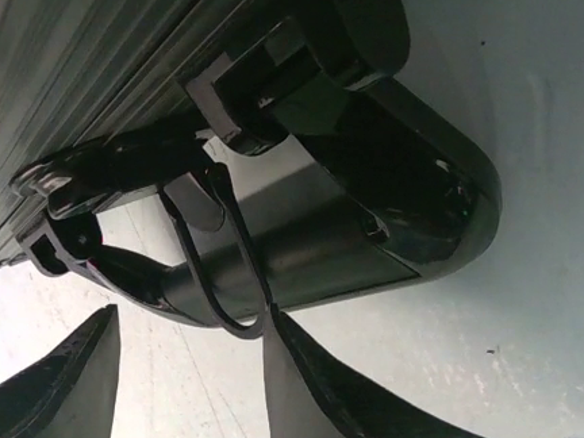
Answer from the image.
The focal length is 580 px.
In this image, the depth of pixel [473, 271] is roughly 13.6 cm.
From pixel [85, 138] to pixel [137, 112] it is 1.3 cm.
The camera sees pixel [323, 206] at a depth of 13.5 cm.
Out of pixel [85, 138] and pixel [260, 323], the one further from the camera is pixel [260, 323].
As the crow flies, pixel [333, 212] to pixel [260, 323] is 3.9 cm.
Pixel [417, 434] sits 7.4 cm from the camera.
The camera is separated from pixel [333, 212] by 13.1 cm.
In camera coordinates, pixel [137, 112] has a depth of 11.3 cm.
